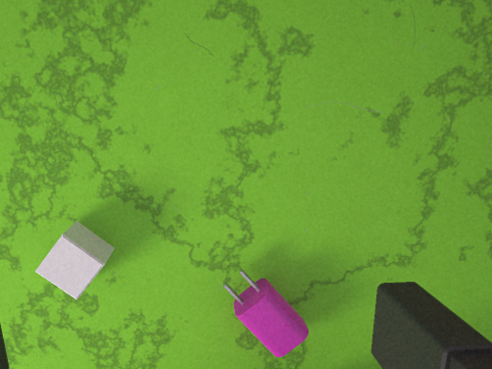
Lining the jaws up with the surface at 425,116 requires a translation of 13.3 cm right and 4.7 cm up.
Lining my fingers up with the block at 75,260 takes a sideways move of 6.2 cm left.
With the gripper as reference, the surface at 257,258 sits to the right.
